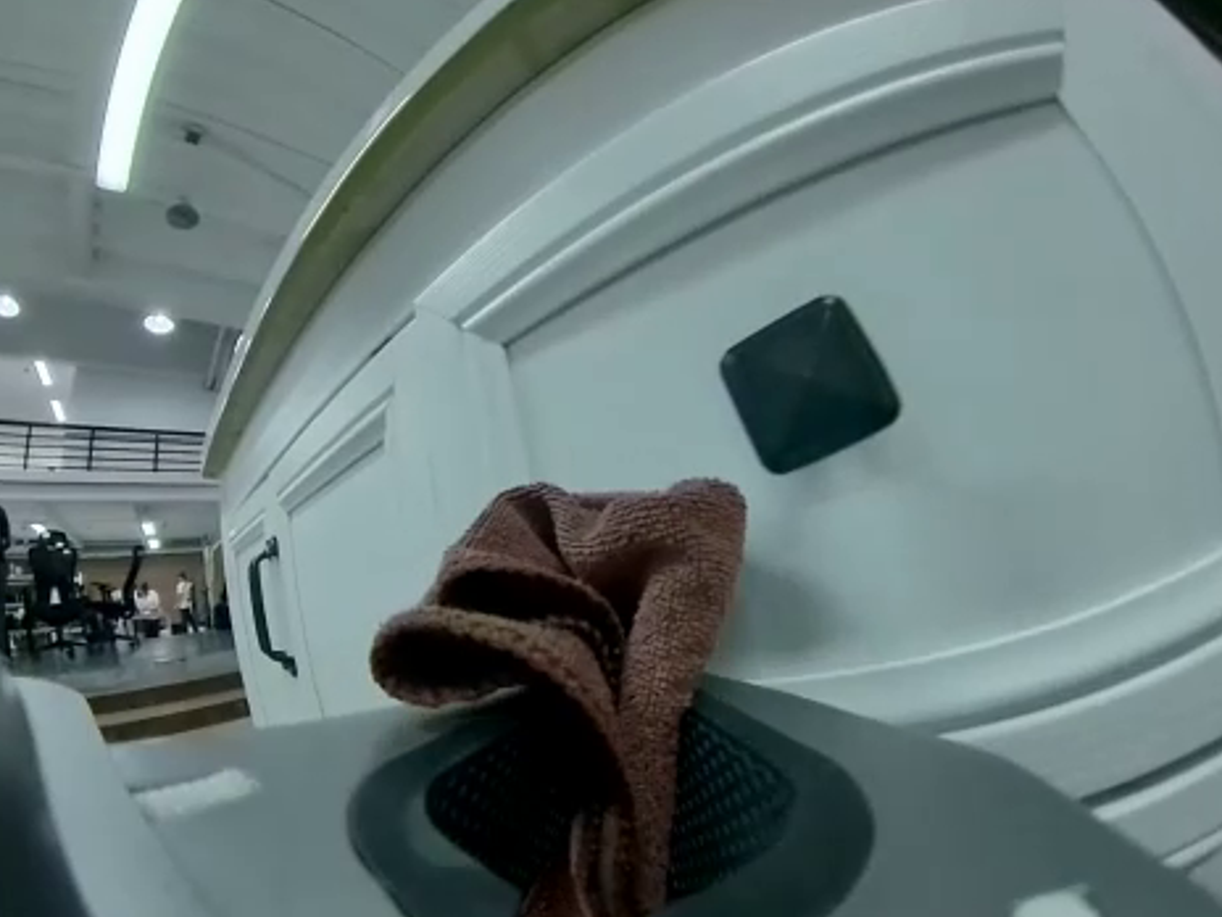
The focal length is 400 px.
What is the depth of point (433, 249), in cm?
17.5
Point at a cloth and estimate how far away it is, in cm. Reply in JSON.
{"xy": [572, 686], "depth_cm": 7.3}
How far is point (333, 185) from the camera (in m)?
0.182
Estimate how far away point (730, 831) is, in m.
0.061
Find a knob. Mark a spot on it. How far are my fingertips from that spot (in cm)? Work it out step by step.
Where the fingertips would meet: pixel (607, 663), depth: about 10.7 cm
Knob: pixel (807, 386), depth: about 7.7 cm
Ahead = object depth - fingertip depth = 7.7 - 10.7 = -3.0 cm
Right of the fingertips: about 4.3 cm
Down from the fingertips: about -7.2 cm
Total distance = sqrt(ahead^2 + right^2 + down^2) = sqrt((-3.0)^2 + 4.3^2 + (-7.2)^2) = 8.9 cm
